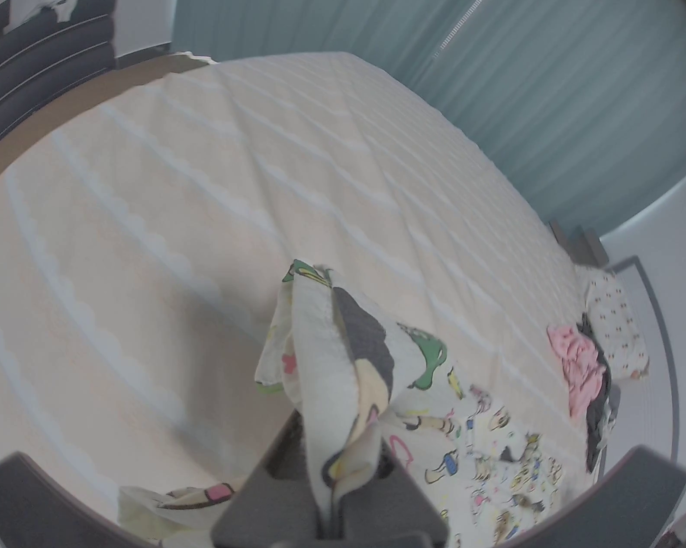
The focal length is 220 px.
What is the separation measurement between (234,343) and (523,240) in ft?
2.613

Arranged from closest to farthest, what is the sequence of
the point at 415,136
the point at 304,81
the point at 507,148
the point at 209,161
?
the point at 209,161, the point at 304,81, the point at 415,136, the point at 507,148

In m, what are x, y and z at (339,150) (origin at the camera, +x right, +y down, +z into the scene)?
(-0.003, -0.179, 0.301)

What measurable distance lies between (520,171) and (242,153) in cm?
154.6

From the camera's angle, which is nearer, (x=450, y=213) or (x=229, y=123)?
(x=229, y=123)

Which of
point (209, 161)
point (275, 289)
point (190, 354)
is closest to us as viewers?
point (190, 354)

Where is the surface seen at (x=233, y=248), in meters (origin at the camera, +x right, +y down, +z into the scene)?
(-0.088, -0.021, 0.168)

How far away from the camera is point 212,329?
0.137 m

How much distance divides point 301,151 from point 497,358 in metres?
0.392

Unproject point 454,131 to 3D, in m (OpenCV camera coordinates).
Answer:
(0.462, -0.584, 0.778)

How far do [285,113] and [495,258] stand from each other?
0.461 meters

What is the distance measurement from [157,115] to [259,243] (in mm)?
230

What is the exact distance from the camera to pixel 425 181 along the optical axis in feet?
1.276

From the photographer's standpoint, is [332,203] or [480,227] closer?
[332,203]

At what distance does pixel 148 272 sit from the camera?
0.421 ft

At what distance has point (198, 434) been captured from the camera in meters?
0.104

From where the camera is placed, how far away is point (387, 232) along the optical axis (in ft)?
0.867

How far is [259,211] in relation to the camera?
0.633 feet

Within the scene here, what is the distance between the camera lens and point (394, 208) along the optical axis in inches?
11.57

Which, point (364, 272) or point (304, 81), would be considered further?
point (304, 81)

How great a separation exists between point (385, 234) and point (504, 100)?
129.5 cm

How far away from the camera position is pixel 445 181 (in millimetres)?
442

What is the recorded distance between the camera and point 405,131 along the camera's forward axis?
47.6 centimetres
